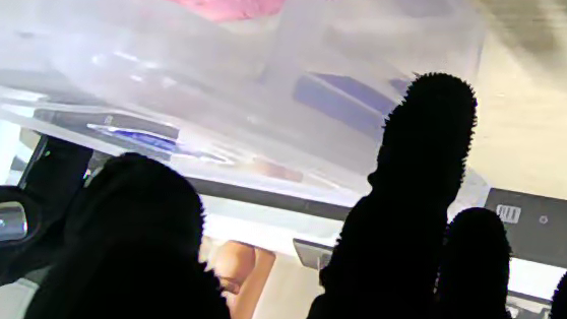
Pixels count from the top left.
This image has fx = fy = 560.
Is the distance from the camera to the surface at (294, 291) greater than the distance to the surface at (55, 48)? yes
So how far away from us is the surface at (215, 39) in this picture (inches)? 4.5 in
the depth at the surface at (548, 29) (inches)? 7.3 in
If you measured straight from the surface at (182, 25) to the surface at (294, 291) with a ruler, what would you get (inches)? 22.8 in
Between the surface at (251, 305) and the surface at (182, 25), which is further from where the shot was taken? the surface at (251, 305)
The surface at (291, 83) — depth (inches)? 4.9 in
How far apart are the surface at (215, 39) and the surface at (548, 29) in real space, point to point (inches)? 5.2 in
